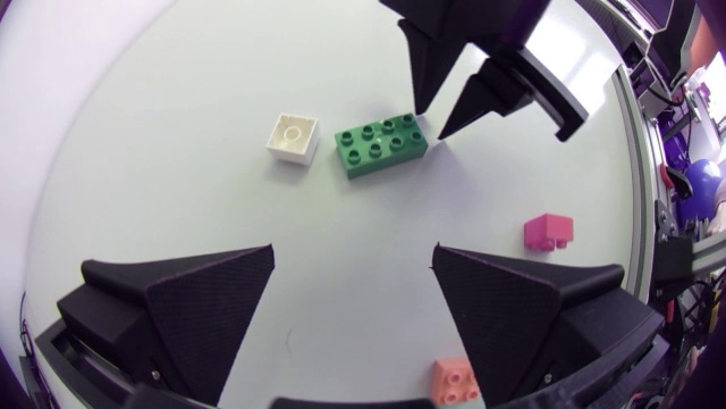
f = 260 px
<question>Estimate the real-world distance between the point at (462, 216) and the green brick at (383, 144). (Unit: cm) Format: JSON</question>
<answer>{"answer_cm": 7.9}</answer>
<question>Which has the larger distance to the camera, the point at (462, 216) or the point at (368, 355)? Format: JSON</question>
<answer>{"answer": "point at (462, 216)"}</answer>
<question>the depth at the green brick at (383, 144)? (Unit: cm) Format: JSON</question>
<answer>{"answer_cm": 18.2}</answer>
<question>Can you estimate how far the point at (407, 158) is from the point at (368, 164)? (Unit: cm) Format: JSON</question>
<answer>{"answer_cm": 3.4}</answer>
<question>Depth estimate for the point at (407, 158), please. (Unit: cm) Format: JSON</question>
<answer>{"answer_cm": 19.1}</answer>
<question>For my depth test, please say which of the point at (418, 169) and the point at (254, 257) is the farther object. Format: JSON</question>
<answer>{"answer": "point at (418, 169)"}</answer>
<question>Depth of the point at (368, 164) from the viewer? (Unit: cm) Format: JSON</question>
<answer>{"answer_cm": 17.9}</answer>
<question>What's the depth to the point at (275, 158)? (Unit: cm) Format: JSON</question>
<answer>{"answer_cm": 20.3}</answer>
